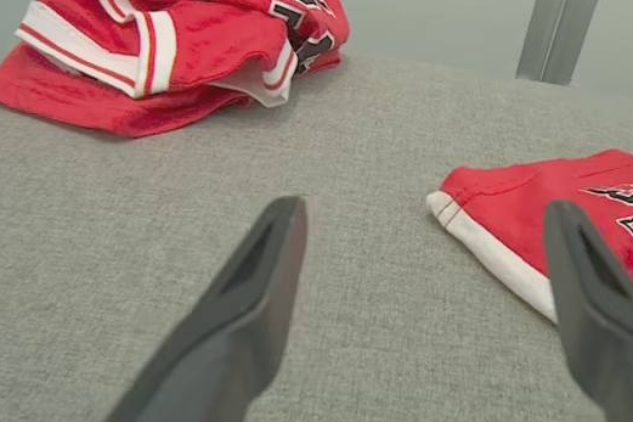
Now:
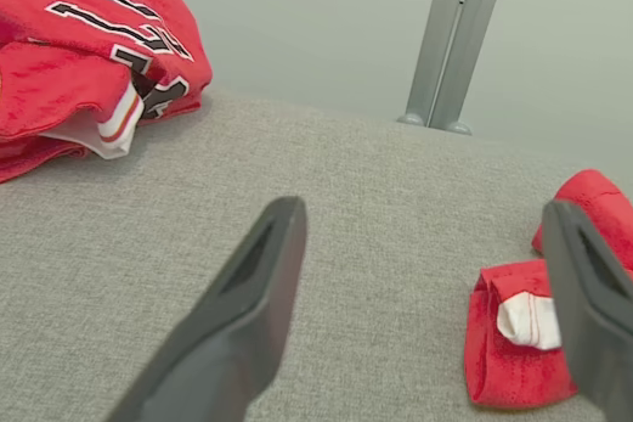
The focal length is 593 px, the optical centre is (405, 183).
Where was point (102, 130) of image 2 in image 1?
[267, 79]
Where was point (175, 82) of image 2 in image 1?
[324, 35]
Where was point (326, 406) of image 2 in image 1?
[496, 330]
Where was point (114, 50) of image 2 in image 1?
[272, 5]
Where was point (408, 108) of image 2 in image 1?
[521, 63]
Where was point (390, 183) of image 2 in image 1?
[528, 132]
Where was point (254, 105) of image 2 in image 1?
[386, 61]
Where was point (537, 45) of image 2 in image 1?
out of view
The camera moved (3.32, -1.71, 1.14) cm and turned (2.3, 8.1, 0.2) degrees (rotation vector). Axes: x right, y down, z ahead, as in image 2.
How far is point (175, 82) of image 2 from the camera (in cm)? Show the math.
Same point in image 1: (324, 35)
Lens distortion: small
Without the rotation = (324, 35) rotated by (-2.3, -8.1, -0.2) degrees = (237, 56)
Parallax in x = 237 − 175 = 62 px
Pixels from centre = 237 − 405 = -168 px
Depth = (focal length × move right − pixels from centre × move ahead) / parallax = (593 × 3.32 − (-168) × 1.14) / 62 = (1968.76 − (-191.52)) / 62 = 2160.28 / 62 = 34.8 cm
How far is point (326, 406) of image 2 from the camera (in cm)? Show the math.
Same point in image 1: (496, 330)
Lens distortion: small
Without the rotation = (496, 330) rotated by (-2.3, -8.1, -0.2) degrees = (413, 354)
Parallax in x = 413 − 326 = 87 px
Pixels from centre = 413 − 405 = 8 px
Depth = (focal length × move right − pixels from centre × move ahead) / parallax = (593 × 3.32 − 8 × 1.14) / 87 = (1968.76 − 9.12) / 87 = 1959.64 / 87 = 22.5 cm
